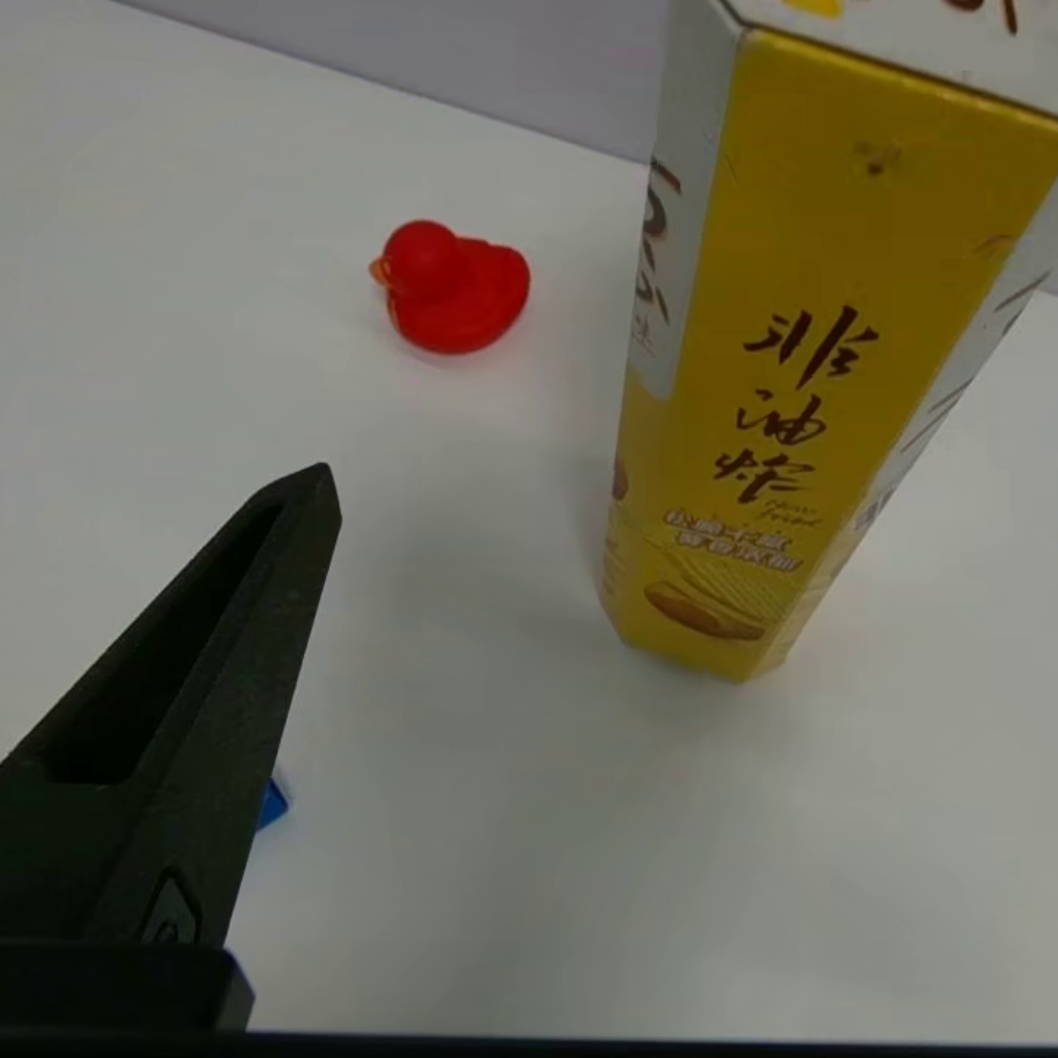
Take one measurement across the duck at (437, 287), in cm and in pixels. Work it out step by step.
Real size ≈ 5.3 cm
Opposite edges: (371, 264), (519, 317)
Size in pixels = sqrt((519 - 371)^2 + (317 - 264)^2) = 157 px
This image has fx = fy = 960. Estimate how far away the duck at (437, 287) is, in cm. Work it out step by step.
Depth = focal length * real size / size in pixels = 960 * 5.3 / 157 = 32.4 cm
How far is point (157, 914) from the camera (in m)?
0.07
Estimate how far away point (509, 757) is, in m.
0.28
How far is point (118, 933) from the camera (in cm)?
6.6
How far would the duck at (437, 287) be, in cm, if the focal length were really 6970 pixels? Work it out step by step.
Depth = focal length * real size / size in pixels = 6970 * 5.3 / 157 = 235.3 cm
